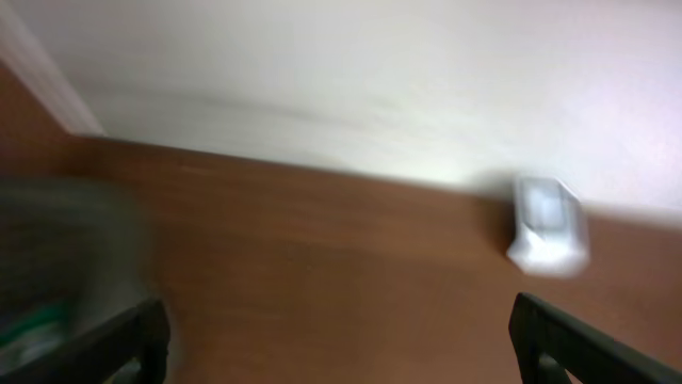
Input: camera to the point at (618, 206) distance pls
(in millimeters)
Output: 629
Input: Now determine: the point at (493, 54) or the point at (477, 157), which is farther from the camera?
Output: point at (477, 157)
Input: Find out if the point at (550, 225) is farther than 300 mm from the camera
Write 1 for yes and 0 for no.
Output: 1
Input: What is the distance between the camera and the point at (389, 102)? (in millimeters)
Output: 509
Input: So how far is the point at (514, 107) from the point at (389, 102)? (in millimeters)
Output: 174
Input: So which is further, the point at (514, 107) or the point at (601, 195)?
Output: point at (601, 195)
